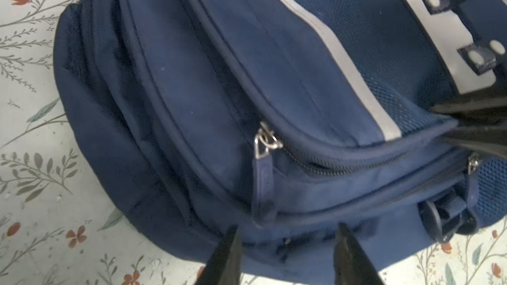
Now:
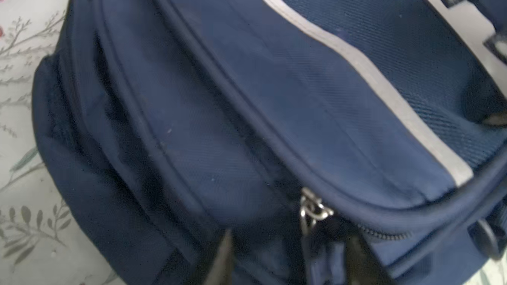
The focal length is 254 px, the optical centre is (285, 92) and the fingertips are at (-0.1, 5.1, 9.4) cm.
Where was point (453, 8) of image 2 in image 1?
[435, 15]
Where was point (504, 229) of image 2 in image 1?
[449, 213]
